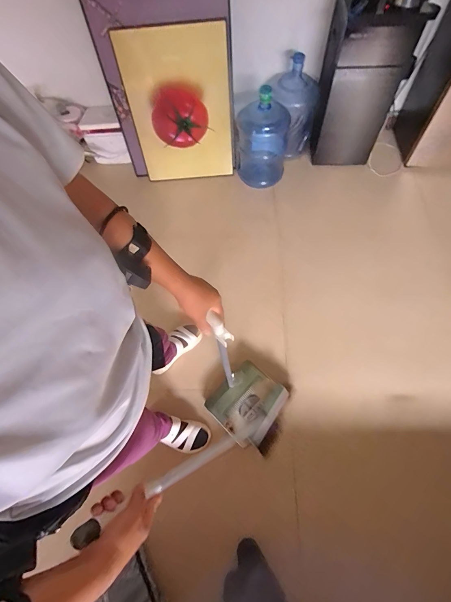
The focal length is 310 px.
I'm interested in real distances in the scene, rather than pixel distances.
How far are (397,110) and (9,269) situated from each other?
7.284ft

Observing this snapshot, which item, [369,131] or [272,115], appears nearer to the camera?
[272,115]

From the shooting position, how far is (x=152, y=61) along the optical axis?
4.689 feet

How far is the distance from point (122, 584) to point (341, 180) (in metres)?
2.13

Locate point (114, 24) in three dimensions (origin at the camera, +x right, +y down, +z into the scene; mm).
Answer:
(-478, -1191, 1337)

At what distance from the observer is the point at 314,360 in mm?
1693

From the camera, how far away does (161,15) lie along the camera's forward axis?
1.30 meters

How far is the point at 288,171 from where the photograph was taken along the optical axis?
6.375ft

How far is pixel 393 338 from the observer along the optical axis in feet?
5.21

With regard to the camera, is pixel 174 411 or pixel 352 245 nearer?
pixel 174 411

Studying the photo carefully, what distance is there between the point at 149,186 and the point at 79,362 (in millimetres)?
1791

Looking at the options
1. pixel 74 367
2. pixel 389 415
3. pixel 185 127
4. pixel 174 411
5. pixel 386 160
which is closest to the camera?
pixel 74 367

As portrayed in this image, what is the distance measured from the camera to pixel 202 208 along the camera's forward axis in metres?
1.84

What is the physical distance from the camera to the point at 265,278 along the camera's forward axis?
1.68 metres

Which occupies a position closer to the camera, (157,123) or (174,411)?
(174,411)

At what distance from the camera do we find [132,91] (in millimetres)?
1538

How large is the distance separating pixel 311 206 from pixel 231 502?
1.67m

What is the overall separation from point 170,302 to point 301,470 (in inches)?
38.74

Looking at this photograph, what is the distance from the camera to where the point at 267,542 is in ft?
4.03

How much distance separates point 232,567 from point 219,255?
139.7 cm

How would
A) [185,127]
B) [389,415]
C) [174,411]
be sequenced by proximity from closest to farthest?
[174,411] < [389,415] < [185,127]

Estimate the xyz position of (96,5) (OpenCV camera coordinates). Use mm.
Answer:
(-541, -1231, 1298)

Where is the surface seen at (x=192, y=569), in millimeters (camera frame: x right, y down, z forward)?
(-118, 969, 1123)
